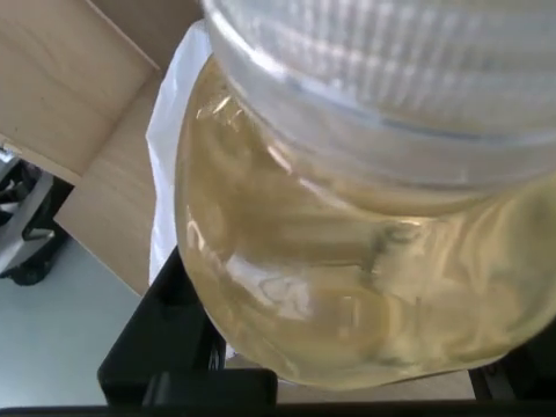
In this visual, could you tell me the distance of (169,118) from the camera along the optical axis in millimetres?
386

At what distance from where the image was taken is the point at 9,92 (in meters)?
0.58

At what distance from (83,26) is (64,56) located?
5.6 centimetres

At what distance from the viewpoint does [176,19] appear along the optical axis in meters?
0.67

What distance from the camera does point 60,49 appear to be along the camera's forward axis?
23.51 inches

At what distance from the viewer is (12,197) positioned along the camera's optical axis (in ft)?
5.33

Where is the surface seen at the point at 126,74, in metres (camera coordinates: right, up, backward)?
(-0.261, 0.233, -0.672)

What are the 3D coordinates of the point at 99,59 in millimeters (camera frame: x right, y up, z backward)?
(-292, 244, -635)

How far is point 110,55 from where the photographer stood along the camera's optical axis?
0.64 meters

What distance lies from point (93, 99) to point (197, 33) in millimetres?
356

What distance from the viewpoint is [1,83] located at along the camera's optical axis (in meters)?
0.57

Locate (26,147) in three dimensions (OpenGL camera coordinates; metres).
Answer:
(-0.404, 0.098, -0.630)

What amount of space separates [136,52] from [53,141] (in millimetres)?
203

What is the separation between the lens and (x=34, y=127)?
2.049 feet

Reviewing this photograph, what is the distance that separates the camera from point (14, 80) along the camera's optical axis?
0.58m
